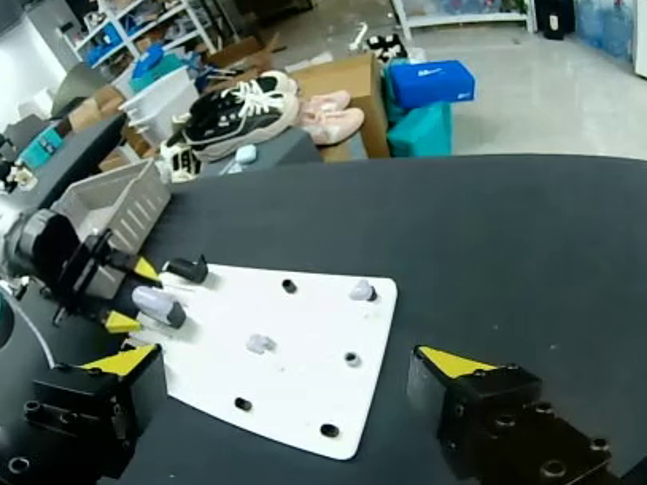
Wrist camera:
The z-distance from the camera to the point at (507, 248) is 27.9cm.
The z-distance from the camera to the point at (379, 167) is 40.7cm.
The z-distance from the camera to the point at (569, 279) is 23.7cm.
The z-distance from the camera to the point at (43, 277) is 26.5cm.
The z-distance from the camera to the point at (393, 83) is 123.0cm.
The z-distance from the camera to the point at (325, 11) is 395.5cm.
